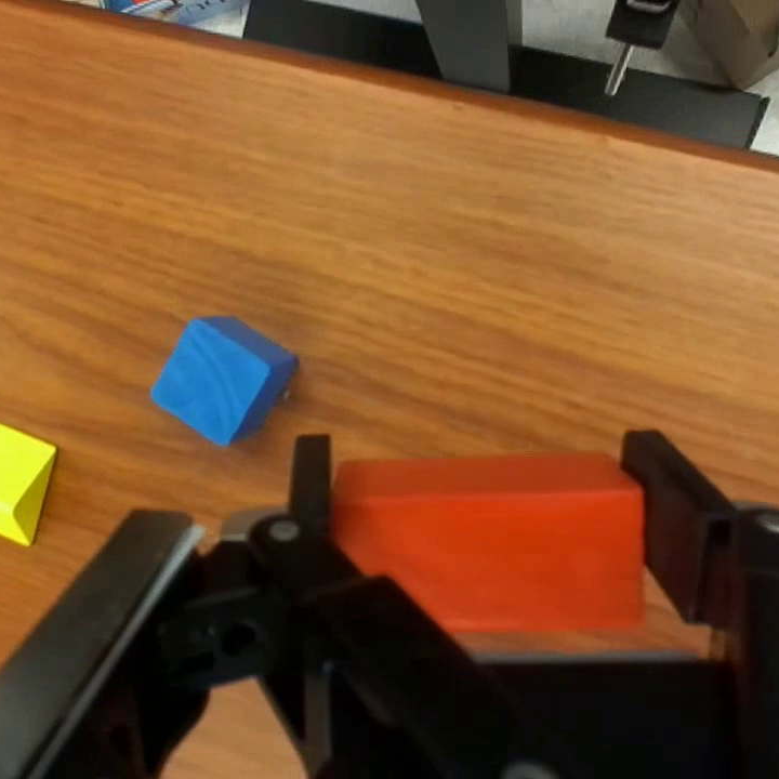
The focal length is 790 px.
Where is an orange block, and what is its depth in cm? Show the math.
Location: (498, 569)
Opposite edges: (488, 456), (491, 633)
Apparent size = √((491 − 488)² + (633 − 456)²) = 177 px
Real size ≈ 3.6 cm
Depth = focal length × real size ÷ apparent size = 790 × 3.6 ÷ 177 = 16.1 cm
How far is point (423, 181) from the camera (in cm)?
26.1
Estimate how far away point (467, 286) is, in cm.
26.1
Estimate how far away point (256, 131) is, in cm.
27.0
